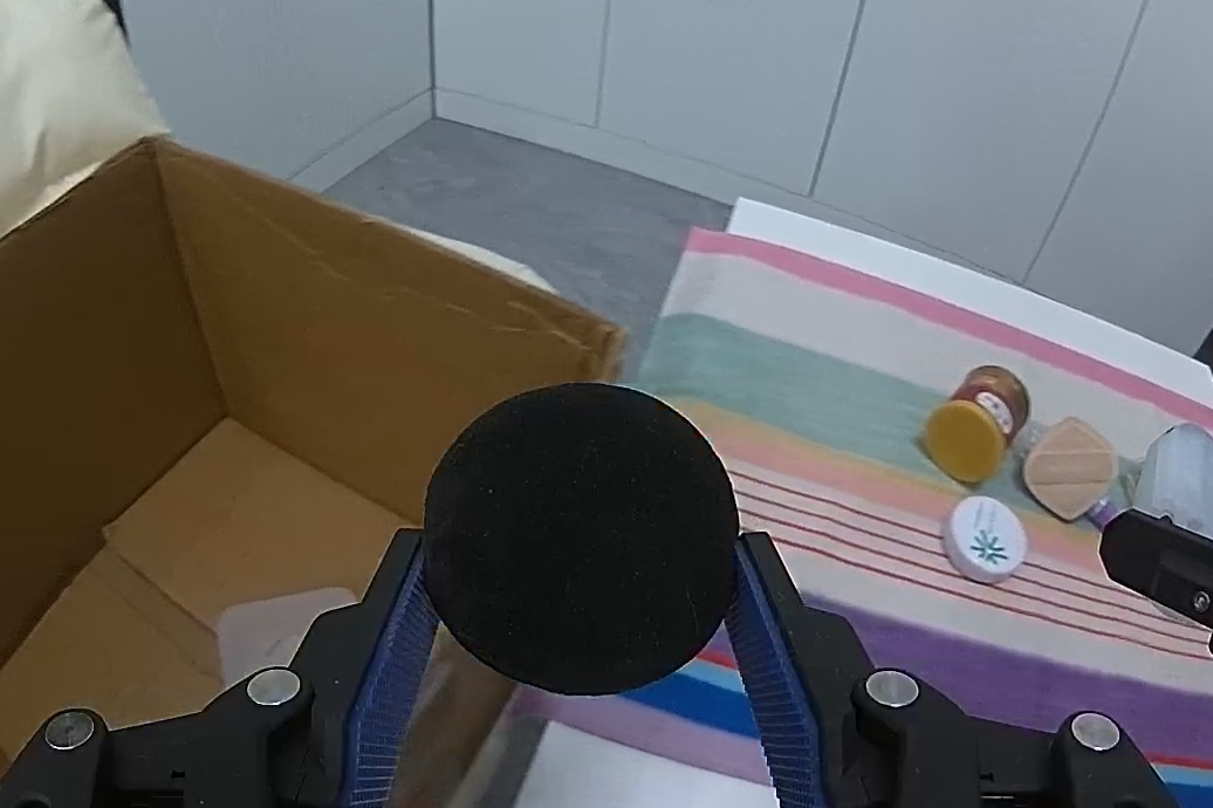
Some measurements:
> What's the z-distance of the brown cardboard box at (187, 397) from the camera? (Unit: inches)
Roughly 16.4 in.
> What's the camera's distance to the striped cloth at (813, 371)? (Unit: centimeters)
Depth: 48.5 cm.
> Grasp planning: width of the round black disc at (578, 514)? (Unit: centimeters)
I'd estimate 4.9 cm.
